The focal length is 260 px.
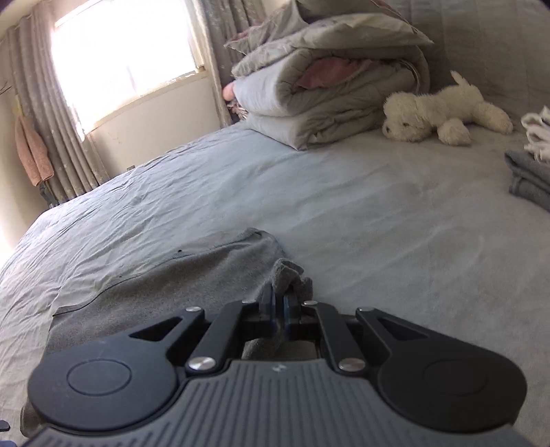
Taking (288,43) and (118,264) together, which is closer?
(118,264)

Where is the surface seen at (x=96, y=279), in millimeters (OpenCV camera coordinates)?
(-316, 90, 359)

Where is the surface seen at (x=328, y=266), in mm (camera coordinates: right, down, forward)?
(52, 39, 257)

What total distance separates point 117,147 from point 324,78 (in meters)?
2.20

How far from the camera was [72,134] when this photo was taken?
1.63 meters

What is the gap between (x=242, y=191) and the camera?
0.48 meters

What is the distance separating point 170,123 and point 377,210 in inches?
88.90

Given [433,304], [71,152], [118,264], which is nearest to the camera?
[433,304]

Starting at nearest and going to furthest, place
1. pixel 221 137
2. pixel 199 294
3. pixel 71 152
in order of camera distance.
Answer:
pixel 199 294 < pixel 221 137 < pixel 71 152

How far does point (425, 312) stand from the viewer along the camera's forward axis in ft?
0.58

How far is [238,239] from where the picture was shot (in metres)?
0.34

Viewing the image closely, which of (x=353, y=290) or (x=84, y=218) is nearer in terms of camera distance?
(x=353, y=290)

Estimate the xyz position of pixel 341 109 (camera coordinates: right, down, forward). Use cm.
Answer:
(15.6, -29.0, 56.7)

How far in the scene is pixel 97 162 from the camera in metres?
1.87

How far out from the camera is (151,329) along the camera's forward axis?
0.238 feet

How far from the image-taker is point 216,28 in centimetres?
164.4

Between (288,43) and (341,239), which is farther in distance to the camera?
(288,43)

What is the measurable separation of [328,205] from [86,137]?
241.8cm

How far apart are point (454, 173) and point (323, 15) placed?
54.2 cm

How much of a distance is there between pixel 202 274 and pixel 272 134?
565 millimetres

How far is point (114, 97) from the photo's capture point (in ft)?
5.90

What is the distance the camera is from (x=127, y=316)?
0.26 meters

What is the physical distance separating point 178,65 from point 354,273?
2508 millimetres
